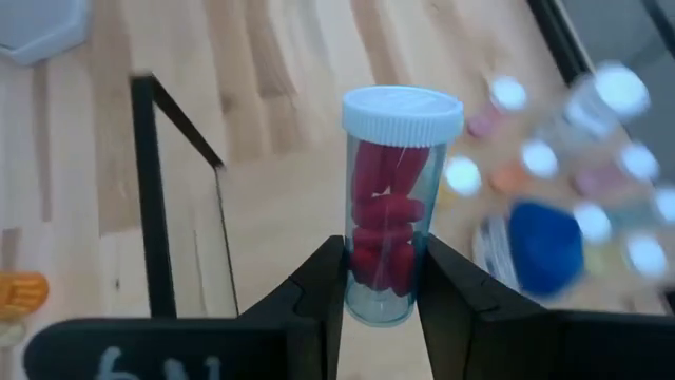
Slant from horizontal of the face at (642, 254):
5 deg
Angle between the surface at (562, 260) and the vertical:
84 deg
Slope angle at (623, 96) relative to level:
2 deg
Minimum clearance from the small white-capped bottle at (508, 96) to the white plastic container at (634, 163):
3 inches
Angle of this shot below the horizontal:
74 deg
